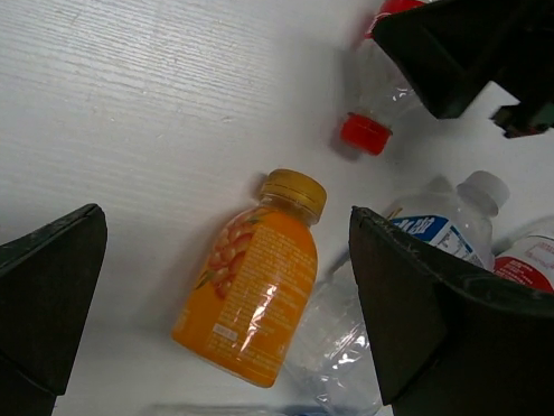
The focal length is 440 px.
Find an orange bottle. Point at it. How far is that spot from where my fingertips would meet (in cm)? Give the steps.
Where the fingertips would meet: at (225, 216), depth ≈ 14.9 cm
Orange bottle: at (238, 320), depth ≈ 22.3 cm
Ahead = object depth - fingertip depth = 22.3 - 14.9 = 7.4 cm
Right of the fingertips ≈ 0.4 cm
Down from the fingertips ≈ 6.1 cm
Distance = sqrt(ahead^2 + right^2 + down^2) = sqrt(7.4^2 + 0.4^2 + 6.1^2) = 9.6 cm
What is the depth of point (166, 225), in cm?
27.1
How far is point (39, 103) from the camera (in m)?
0.241
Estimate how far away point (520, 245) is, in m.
0.350
